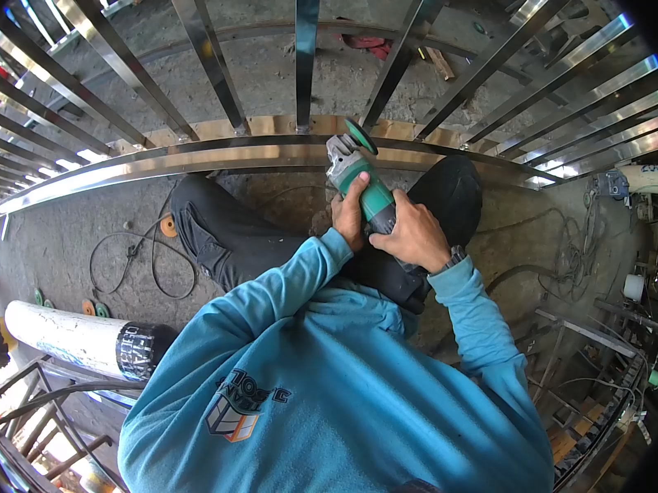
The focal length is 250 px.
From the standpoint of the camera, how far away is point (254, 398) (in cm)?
21.8

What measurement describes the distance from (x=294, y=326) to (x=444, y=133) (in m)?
0.718

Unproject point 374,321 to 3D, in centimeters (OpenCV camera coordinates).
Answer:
(7.9, 12.8, 41.8)

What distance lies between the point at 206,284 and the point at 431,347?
0.825 m

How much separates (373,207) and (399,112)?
1.882 feet

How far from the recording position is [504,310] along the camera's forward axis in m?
0.861

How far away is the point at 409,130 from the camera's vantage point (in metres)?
0.494

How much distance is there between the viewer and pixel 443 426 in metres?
0.187

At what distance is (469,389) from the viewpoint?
0.228m

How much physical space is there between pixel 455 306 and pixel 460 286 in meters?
0.040

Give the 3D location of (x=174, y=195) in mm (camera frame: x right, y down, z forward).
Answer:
(-387, -130, 545)

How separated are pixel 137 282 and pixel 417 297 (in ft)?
2.914

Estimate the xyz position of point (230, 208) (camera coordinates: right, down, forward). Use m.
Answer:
(-0.218, -0.085, 0.529)

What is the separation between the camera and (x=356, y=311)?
1.401 feet

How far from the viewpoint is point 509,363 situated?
25.0 centimetres

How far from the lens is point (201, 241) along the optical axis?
0.487 meters

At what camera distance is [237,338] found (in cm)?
32.1
